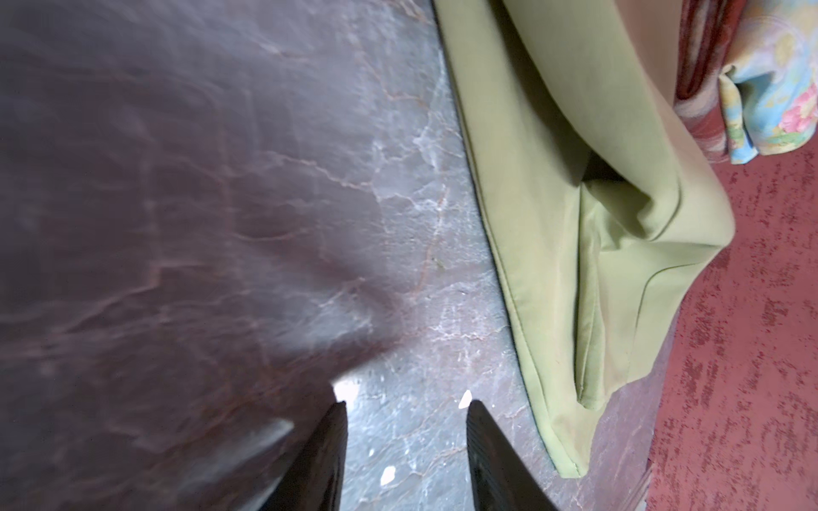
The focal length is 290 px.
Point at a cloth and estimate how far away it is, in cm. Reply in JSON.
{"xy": [617, 274], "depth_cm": 20.5}
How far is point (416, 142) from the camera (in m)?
0.10
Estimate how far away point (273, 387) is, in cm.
8.3
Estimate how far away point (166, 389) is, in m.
0.07
